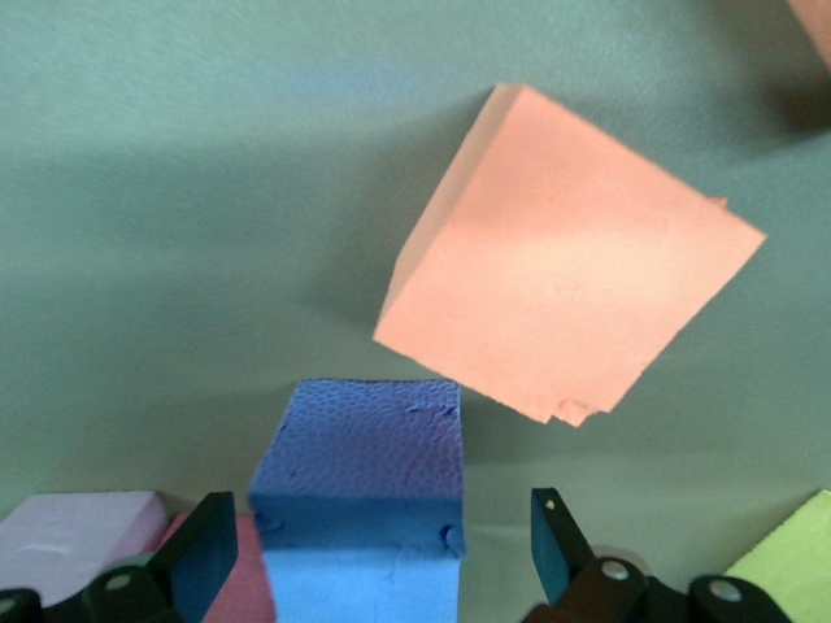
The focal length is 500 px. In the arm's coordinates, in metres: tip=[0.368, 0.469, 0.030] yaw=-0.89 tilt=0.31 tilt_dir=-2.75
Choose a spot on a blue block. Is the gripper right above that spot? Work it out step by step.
Blue block: pixel (356, 489)
Going straight down, the gripper lands at: (385, 496)
Offset right in the image ~ -0.004 m
Offset up in the image ~ 0.022 m
Image right, in the arm's axes = (cos(yaw), sin(yaw)) = (cos(-0.89), sin(-0.89)) = (0.629, -0.777)
Image up, in the arm's axes = (-sin(yaw), cos(yaw)) = (0.777, 0.629)
Move = offset right * image right + offset up * image up = -0.004 * (0.629, -0.777) + 0.022 * (0.777, 0.629) = (0.015, 0.017) m
Target = tip + move = (0.368, 0.469) + (0.015, 0.017) = (0.383, 0.486) m
Length of the move = sqrt(0.015**2 + 0.017**2) = 0.023 m
Lined up (within 0.02 m)? 0.023 >= 0.02, so no
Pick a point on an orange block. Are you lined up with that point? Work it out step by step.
Orange block: pixel (558, 258)
Going straight down, the gripper lands at: (385, 496)
Offset right in the image ~ 0.043 m
Offset up in the image ~ 0.088 m
Image right, in the arm's axes = (cos(yaw), sin(yaw)) = (cos(-0.89), sin(-0.89)) = (0.629, -0.777)
Image up, in the arm's axes = (-sin(yaw), cos(yaw)) = (0.777, 0.629)
Move = offset right * image right + offset up * image up = 0.043 * (0.629, -0.777) + 0.088 * (0.777, 0.629) = (0.095, 0.022) m
Target = tip + move = (0.368, 0.469) + (0.095, 0.022) = (0.463, 0.491) m
Length of the move = sqrt(0.095**2 + 0.022**2) = 0.098 m
Lined up (within 0.02 m)? 0.098 >= 0.02, so no
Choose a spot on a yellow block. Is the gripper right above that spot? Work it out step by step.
Yellow block: pixel (788, 563)
Going straight down, the gripper lands at: (385, 496)
Offset right in the image ~ 0.154 m
Offset up in the image ~ -0.049 m
Image right, in the arm's axes = (cos(yaw), sin(yaw)) = (cos(-0.89), sin(-0.89)) = (0.629, -0.777)
Image up, in the arm's axes = (-sin(yaw), cos(yaw)) = (0.777, 0.629)
Move = offset right * image right + offset up * image up = 0.154 * (0.629, -0.777) + (-0.049) * (0.777, 0.629) = (0.059, -0.150) m
Target = tip + move = (0.368, 0.469) + (0.059, -0.150) = (0.427, 0.319) m
Length of the move = sqrt(0.059**2 + (-0.150)**2) = 0.161 m
Lined up (within 0.02 m)? 0.161 >= 0.02, so no
